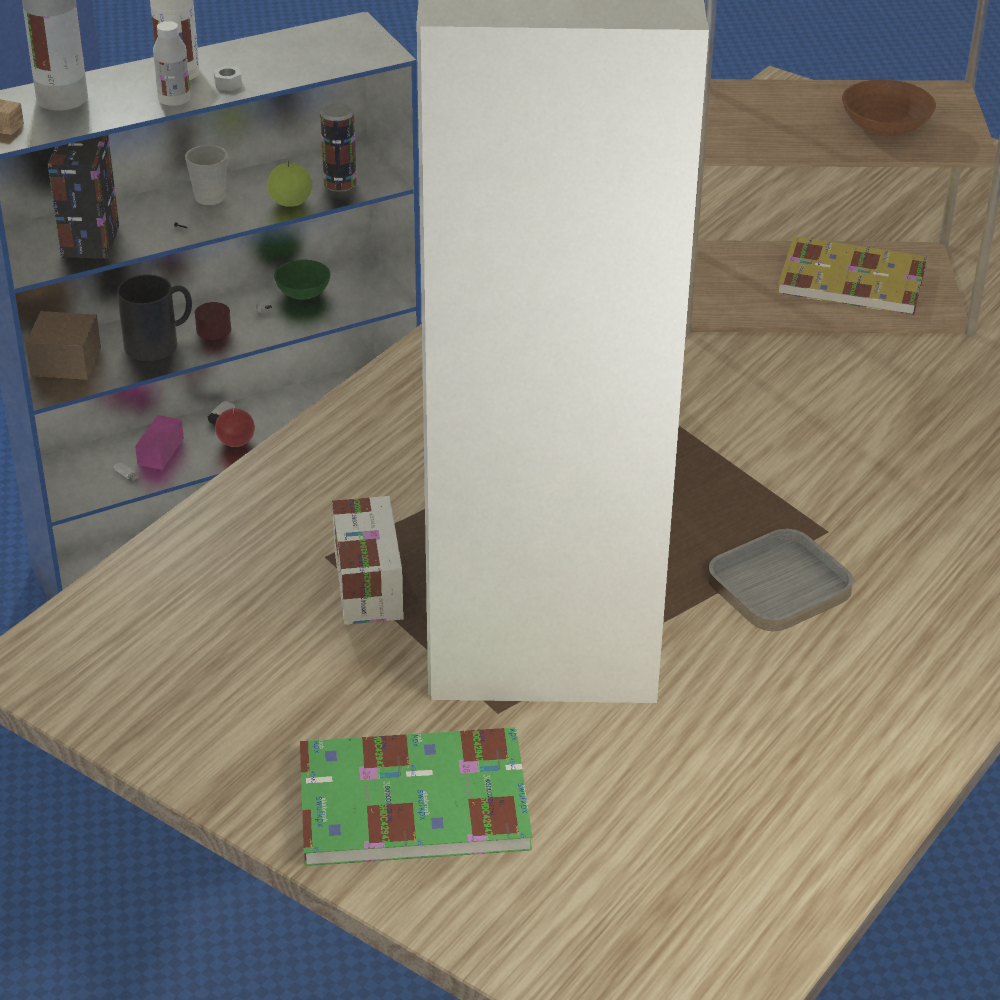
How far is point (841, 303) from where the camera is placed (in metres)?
2.74

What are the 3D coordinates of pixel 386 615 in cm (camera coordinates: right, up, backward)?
(-12.1, -12.3, -226.6)

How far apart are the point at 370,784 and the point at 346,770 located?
31mm

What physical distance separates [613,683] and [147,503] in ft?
5.77

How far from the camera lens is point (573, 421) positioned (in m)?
1.95

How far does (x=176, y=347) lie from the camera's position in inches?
135.26

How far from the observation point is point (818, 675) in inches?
87.10

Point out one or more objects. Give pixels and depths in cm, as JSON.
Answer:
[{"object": "bowl", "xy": [888, 106], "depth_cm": 264.2}, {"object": "book", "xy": [852, 275], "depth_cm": 276.8}]

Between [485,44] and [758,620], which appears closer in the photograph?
[485,44]

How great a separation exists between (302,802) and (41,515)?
5.086ft

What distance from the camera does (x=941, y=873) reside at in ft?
10.45

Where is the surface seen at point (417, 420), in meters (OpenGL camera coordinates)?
(-0.099, 0.096, -2.552)

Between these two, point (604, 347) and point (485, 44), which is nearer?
point (485, 44)

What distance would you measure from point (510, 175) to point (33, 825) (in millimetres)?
1796

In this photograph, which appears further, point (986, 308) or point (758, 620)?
point (986, 308)

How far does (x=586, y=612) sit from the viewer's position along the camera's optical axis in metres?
2.10

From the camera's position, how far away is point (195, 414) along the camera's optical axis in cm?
367.4

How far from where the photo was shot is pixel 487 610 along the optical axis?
210.1 centimetres
